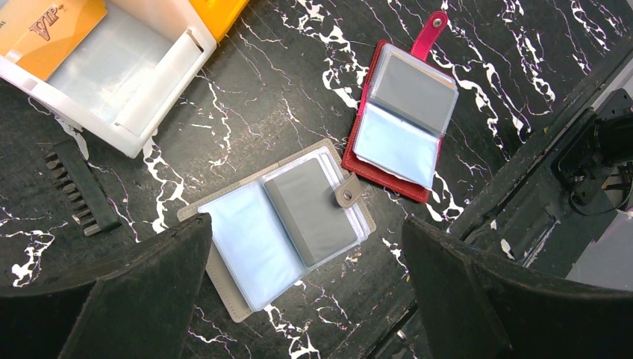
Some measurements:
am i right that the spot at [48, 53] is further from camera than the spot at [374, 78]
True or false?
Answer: false
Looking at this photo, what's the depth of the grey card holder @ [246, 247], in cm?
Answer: 26 centimetres
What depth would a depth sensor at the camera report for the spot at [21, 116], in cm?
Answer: 25 centimetres
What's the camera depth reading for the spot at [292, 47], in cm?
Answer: 33 centimetres
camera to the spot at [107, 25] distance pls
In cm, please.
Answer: 28 centimetres
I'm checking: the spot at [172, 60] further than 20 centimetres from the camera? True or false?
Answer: true
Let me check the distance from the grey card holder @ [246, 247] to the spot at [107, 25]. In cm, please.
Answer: 23 centimetres
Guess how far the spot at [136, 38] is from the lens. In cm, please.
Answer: 28 centimetres
